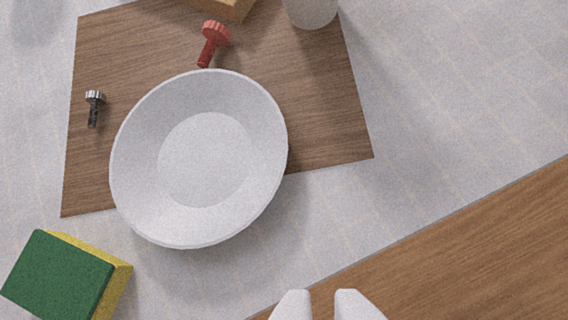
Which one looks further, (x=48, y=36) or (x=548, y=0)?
(x=48, y=36)

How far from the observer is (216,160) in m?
0.298

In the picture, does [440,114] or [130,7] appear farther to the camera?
[130,7]

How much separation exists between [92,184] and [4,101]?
6.93 inches

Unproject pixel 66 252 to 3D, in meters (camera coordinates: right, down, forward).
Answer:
(-0.182, 0.077, 0.268)

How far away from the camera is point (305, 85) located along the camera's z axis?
31.0cm

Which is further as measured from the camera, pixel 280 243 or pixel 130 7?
pixel 130 7

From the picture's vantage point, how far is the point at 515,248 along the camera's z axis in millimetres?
823

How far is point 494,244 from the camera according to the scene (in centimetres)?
83.4

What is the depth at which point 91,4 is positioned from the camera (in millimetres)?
401

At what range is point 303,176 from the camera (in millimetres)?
284

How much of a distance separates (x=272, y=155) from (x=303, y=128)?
0.138 ft

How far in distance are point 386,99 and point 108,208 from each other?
0.281m

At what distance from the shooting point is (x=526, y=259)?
2.662ft

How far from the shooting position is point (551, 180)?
0.856m

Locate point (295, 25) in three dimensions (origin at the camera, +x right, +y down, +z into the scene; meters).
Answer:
(0.012, -0.139, 0.331)

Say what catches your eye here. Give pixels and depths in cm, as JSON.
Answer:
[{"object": "plate", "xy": [198, 158], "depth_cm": 30.2}, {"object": "bolt", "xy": [213, 38], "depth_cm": 32.4}, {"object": "sponge", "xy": [66, 278], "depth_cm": 26.1}]

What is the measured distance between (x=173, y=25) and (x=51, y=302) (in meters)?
0.294
